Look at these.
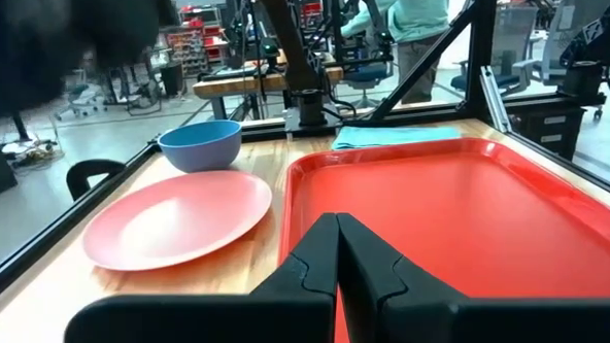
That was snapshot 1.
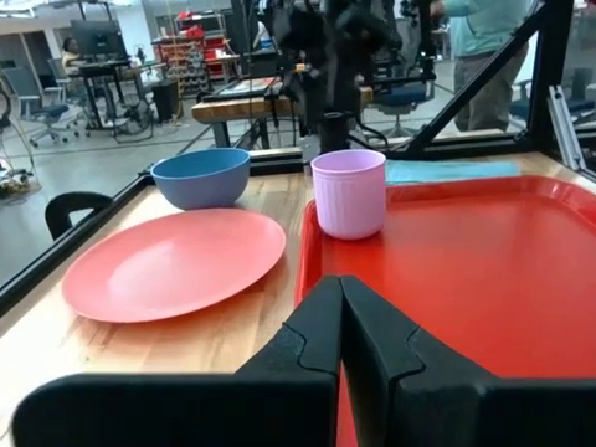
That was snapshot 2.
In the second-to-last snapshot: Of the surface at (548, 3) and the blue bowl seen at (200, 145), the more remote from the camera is the surface at (548, 3).
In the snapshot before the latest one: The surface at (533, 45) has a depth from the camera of 10.8 ft.
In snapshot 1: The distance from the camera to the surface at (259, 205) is 1.6 ft.
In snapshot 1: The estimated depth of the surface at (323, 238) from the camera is 0.3 ft.
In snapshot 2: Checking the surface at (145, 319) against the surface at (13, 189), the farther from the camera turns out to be the surface at (13, 189).
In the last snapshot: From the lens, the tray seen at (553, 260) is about 1.3 ft away.
